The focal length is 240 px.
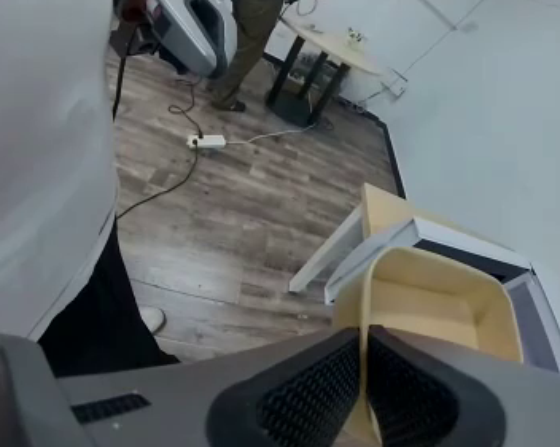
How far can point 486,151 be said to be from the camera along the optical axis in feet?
3.664

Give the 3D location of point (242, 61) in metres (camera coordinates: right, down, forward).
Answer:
(-0.293, -0.998, 1.390)

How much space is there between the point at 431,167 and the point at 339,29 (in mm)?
1670

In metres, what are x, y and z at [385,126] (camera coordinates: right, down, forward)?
(1.186, -1.157, 2.491)

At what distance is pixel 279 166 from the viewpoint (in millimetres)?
1615

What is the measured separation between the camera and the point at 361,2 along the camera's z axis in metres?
1.654

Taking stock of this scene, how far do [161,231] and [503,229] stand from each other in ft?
5.734

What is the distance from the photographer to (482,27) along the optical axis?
47.42 inches

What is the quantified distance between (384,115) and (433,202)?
5.047 ft

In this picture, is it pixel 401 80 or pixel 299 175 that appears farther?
pixel 401 80

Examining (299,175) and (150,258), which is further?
(299,175)

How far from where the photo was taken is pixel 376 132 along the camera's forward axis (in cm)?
242.4

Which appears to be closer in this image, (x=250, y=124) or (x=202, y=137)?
(x=202, y=137)

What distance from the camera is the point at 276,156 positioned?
1.651 meters

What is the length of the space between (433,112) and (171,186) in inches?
82.90

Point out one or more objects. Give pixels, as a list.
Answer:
- container (436,303)

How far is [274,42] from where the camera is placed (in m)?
2.256

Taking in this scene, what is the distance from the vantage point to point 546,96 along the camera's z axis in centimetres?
70.0
